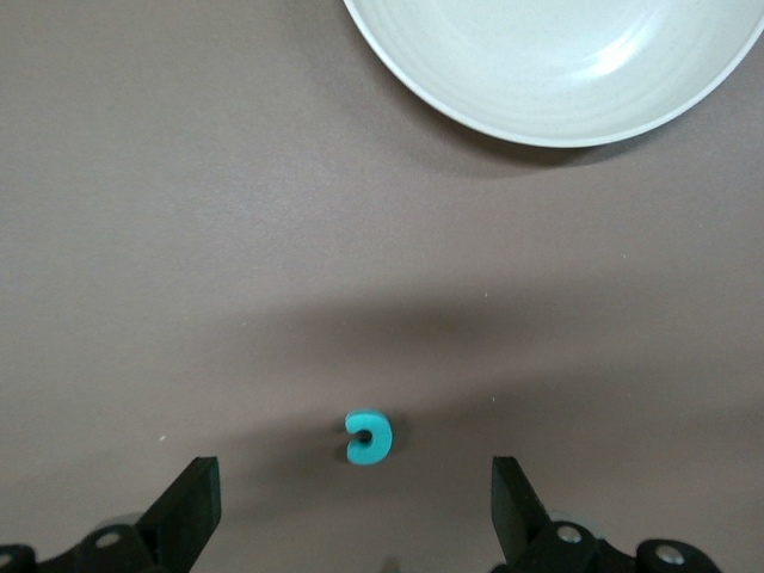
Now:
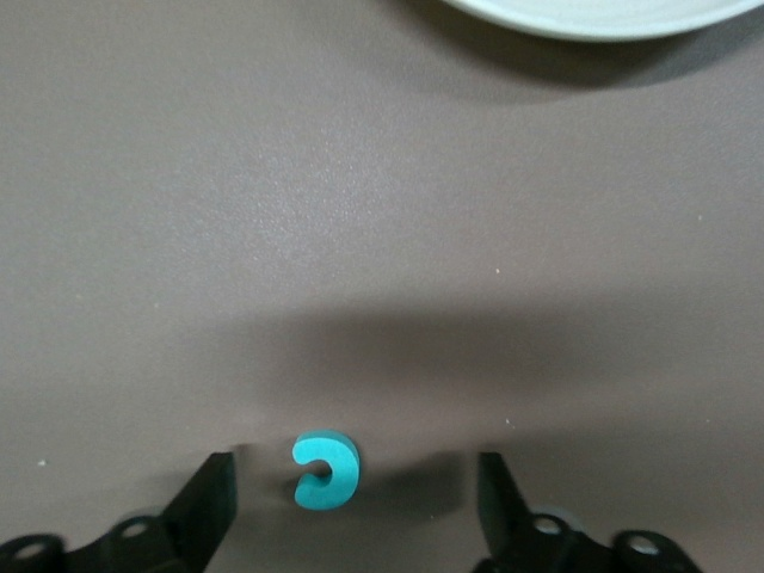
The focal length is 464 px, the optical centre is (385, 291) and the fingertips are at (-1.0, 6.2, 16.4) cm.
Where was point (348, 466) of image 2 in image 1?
[384, 433]
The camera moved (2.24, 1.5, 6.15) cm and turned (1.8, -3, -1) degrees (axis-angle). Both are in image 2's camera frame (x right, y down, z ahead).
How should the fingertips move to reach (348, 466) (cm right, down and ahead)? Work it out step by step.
In image 1: (384, 433)
Lens distortion: small
With the camera's turn undone = (384, 433) rotated by (-1.8, 3, 1) degrees = (406, 449)
Parallax in x = 406 - 348 = 58 px
Pixels from centre = 406 - 385 = 21 px
Depth = (focal length * move right - pixels from centre * move ahead) / parallax = (464 * 2.24 - 21 * 6.15) / 58 = (1039.36 - 129.15) / 58 = 910.21 / 58 = 15.7 cm
Right of the camera = (x - centre x) * depth / focal length = (348 - 385) * 15.7 / 464 = -1.3 cm
Down from the camera = (y - centre y) * depth / focal length = (466 - 291) * 15.7 / 464 = 5.9 cm
Offset = (right, down, depth) - fingertips = (-1.3, 5.9, 15.7) - (-1.0, 6.2, 16.4) = (-0.3, -0.3, -0.7) cm
Between the fingers? yes
